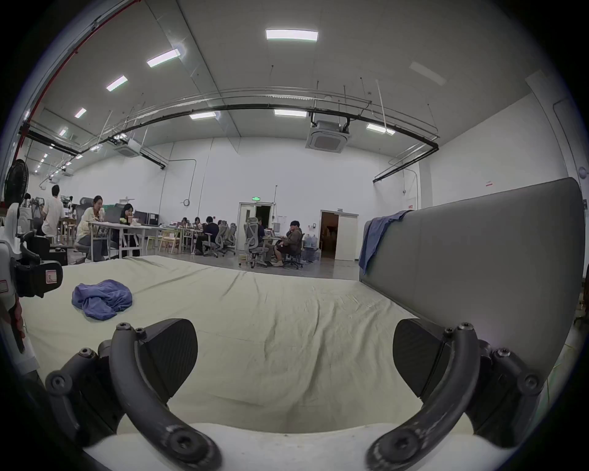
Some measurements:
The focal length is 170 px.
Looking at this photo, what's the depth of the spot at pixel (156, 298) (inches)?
21.6 inches
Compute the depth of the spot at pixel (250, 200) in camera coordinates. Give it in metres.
7.169 metres
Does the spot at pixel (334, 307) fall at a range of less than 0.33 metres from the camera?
no
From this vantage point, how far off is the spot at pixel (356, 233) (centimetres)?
732.8 centimetres
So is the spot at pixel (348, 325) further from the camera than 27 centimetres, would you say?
yes
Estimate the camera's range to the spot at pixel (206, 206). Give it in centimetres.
707.9 centimetres
